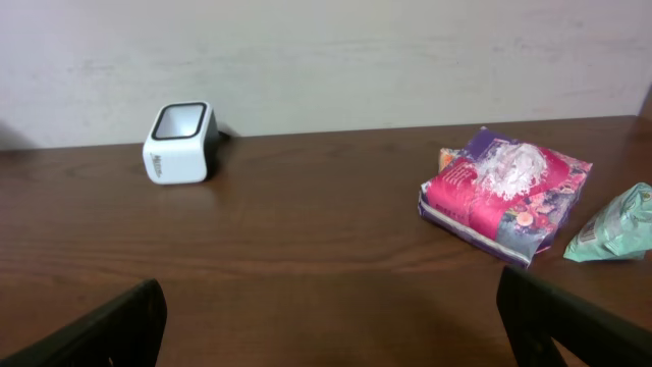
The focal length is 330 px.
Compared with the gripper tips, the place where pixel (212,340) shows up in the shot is lower.
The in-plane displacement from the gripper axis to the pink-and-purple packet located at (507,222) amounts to 16.6 centimeters to the right and 8.6 centimeters down.
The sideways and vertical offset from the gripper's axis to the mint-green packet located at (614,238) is 25.7 centimeters to the right and 9.4 centimeters down.
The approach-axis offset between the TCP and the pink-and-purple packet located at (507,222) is 18.5 centimeters.
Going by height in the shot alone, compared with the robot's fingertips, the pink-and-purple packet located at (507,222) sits higher.
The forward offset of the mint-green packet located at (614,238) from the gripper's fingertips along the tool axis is 17.2 centimeters.
